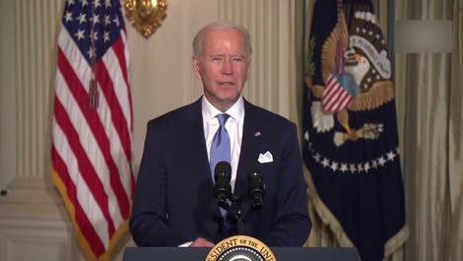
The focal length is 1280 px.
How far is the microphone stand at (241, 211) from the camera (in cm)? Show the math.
Edge pixels: (214, 196), (263, 196)
Physical size across the line of sight ≈ 13.6 cm
Apparent size = 263 − 214 = 49 px
Depth = focal length × physical size ÷ apparent size = 1280 × 13.6 ÷ 49 = 355.3 cm
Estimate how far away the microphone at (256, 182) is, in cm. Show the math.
Edge pixels: (255, 161), (257, 209)
Physical size across the line of sight ≈ 13.7 cm
Apparent size = √((257 − 255)² + (209 − 161)²) = 48 px
Depth = focal length × physical size ÷ apparent size = 1280 × 13.7 ÷ 48 = 365.3 cm
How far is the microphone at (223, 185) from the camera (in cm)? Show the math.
Edge pixels: (222, 161), (223, 208)
Physical size across the line of sight ≈ 13.4 cm
Apparent size = √((223 − 222)² + (208 − 161)²) = 47 px
Depth = focal length × physical size ÷ apparent size = 1280 × 13.4 ÷ 47 = 364.9 cm
